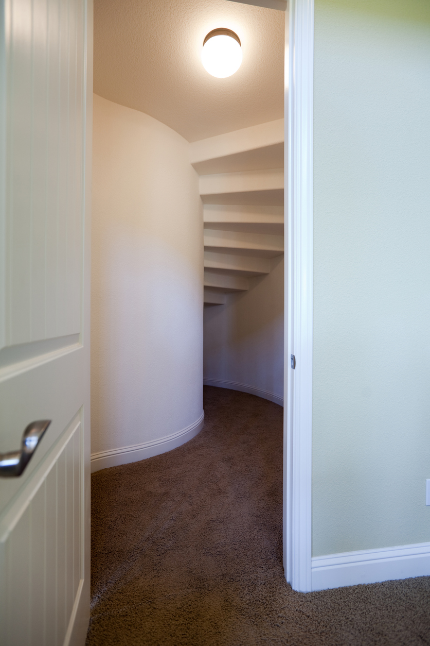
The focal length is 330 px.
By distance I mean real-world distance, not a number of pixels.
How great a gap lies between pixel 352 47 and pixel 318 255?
2.76 feet

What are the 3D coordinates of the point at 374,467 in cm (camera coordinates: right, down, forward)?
(65, 59, 135)

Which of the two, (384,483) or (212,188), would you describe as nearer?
(384,483)

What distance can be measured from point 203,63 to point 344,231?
1421mm

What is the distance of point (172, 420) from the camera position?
2707 mm

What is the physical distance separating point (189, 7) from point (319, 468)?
7.37 feet

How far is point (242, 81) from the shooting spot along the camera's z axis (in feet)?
6.91

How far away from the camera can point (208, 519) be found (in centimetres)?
176

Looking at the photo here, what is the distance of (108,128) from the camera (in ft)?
7.56

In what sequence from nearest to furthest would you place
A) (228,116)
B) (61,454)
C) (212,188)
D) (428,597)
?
(61,454) < (428,597) < (228,116) < (212,188)

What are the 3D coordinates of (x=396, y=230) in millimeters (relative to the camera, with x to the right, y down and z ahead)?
(749, -383, 1354)

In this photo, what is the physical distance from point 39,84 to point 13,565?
0.84 m

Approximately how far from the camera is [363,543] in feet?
4.39

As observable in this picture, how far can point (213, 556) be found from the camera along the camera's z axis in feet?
4.83

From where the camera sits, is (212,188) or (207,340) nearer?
(212,188)

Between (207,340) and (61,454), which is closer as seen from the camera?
(61,454)

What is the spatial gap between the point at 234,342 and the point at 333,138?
413 centimetres

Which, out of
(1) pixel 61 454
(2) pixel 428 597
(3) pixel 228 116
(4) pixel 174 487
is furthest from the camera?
(3) pixel 228 116

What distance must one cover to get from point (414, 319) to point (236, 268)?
302 cm

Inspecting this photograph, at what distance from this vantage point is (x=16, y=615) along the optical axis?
52 cm

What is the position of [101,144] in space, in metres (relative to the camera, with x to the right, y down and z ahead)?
(-0.79, -1.23, 2.27)

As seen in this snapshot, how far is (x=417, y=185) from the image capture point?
1.37m

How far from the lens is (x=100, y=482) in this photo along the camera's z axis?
212cm
